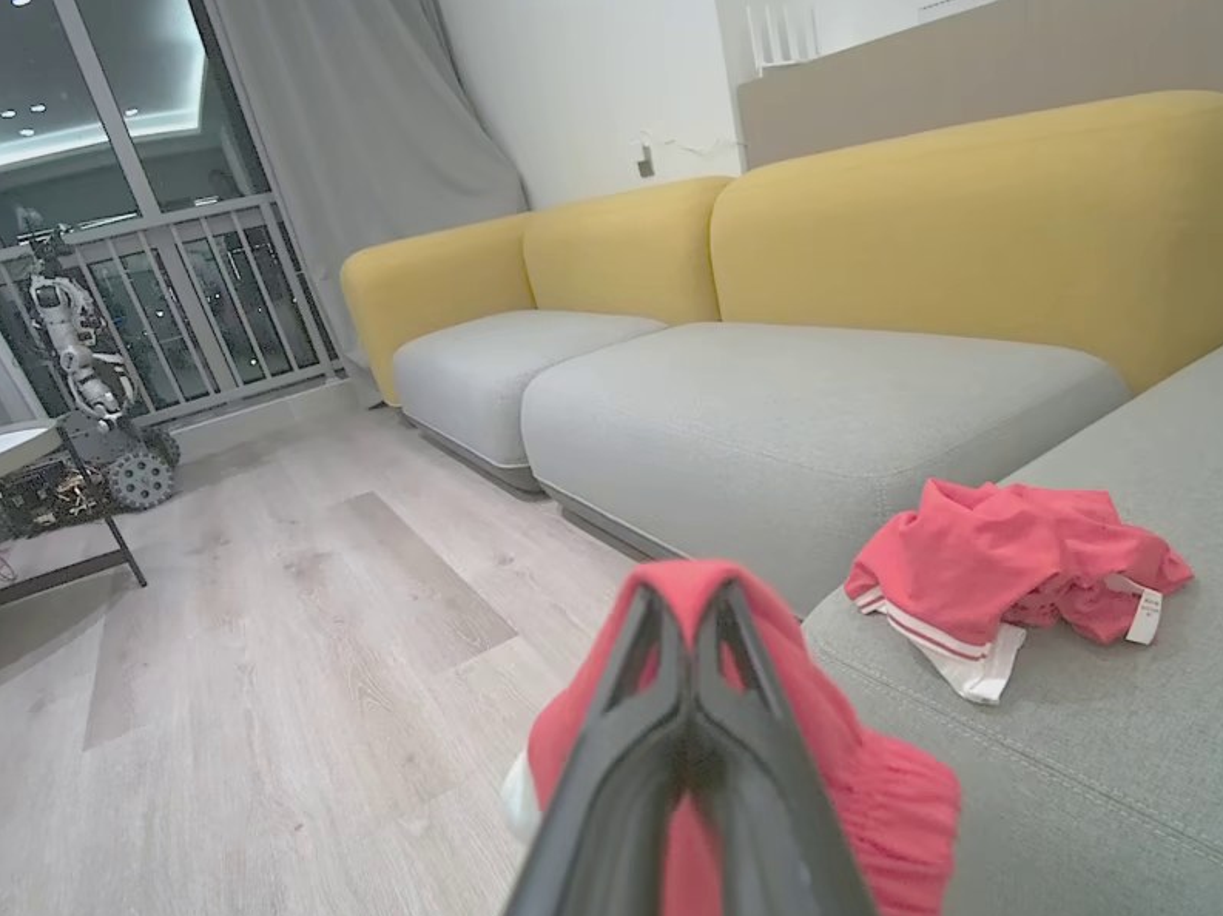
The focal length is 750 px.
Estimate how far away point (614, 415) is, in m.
1.40
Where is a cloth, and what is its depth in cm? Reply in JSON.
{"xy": [992, 563], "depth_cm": 47.9}
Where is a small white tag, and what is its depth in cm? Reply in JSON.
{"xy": [1142, 629], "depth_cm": 49.5}
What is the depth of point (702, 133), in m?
2.31
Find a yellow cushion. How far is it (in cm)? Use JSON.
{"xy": [1060, 229], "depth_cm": 116.4}
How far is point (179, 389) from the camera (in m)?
3.42
